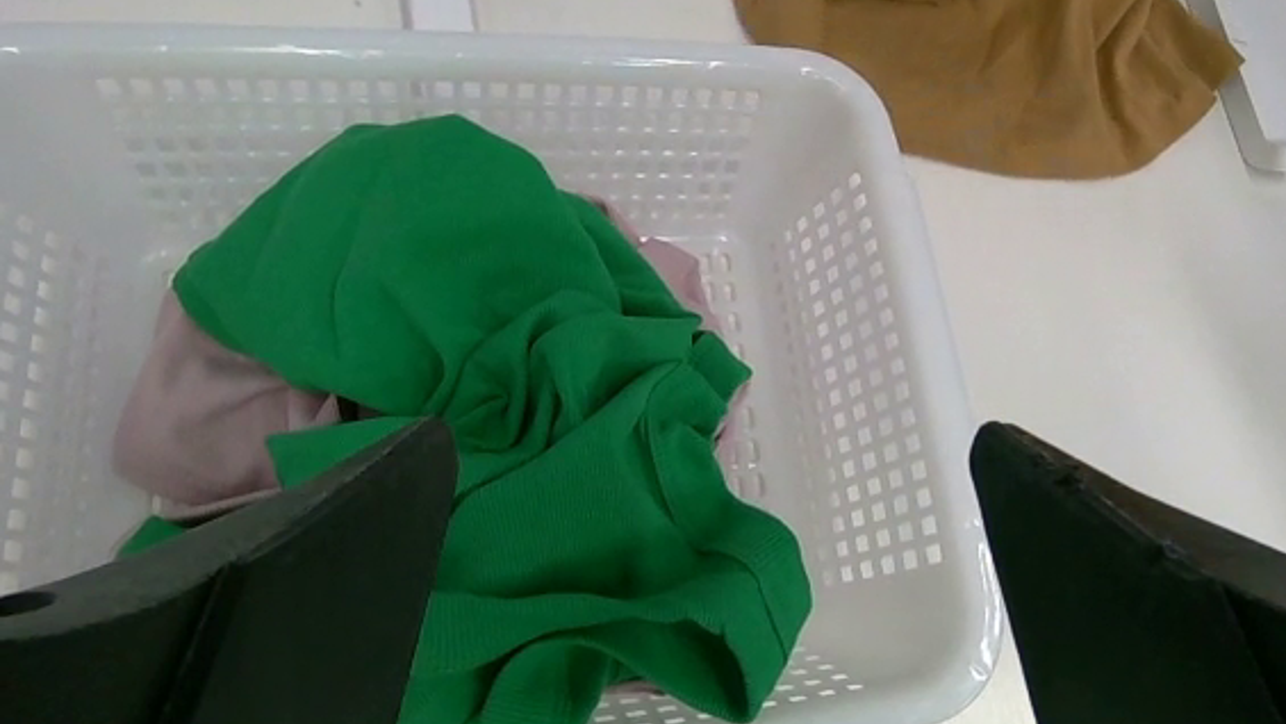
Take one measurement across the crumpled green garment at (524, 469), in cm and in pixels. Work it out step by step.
True size ~ 21.7 cm
Edge pixels: (369, 125), (619, 679)
Size in the image = sqrt((619 - 369)**2 + (679 - 125)**2) = 608 px
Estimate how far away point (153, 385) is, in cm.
32.8
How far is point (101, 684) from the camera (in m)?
0.064
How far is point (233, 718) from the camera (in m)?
0.082
